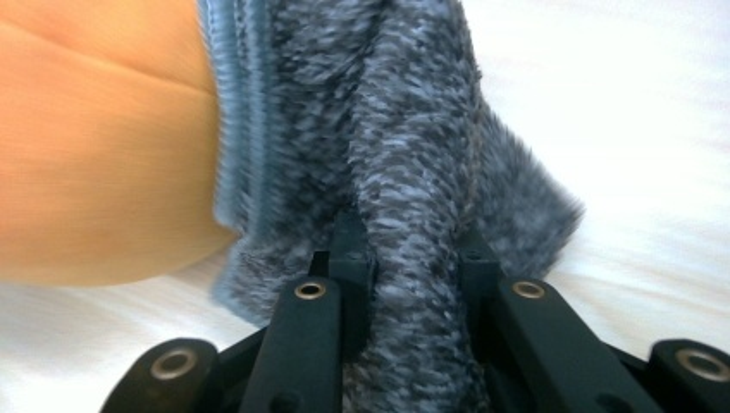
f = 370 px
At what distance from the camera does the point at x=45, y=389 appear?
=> 0.134 metres, roughly.
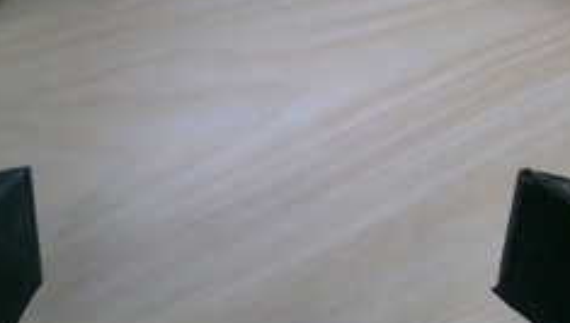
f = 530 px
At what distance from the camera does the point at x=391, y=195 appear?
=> 0.159 metres, roughly.
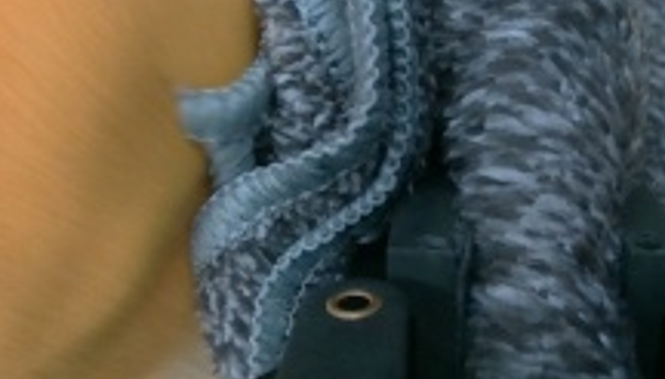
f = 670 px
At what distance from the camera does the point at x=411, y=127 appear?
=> 0.086 metres, roughly.
